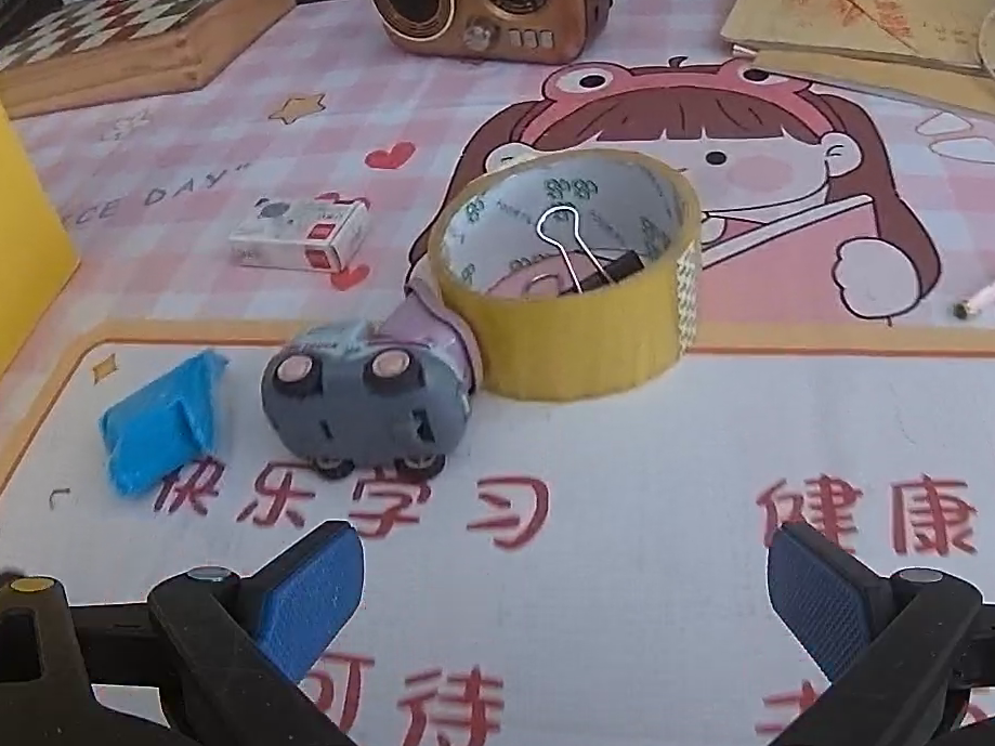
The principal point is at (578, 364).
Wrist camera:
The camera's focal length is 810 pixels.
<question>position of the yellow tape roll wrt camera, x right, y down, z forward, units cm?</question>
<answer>[1.8, -0.1, 24.2]</answer>
